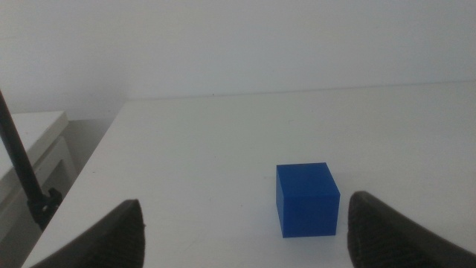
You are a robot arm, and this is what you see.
<question>Counting everything to the gripper's left as seen by the camera, is the thin dark rod located at <18, 161> one of the things counted?</question>
<answer>yes</answer>
<question>If one person said the blue cube located at <306, 199> is left of the thin dark rod located at <18, 161> and another said the thin dark rod located at <18, 161> is left of the blue cube located at <306, 199>, which claim would be right, the second claim or the first claim?</question>
<answer>the second claim</answer>
<question>Should the gripper head left in the camera's view if it wants to get sideways closer to the blue cube located at <306, 199>?</question>
<answer>no</answer>
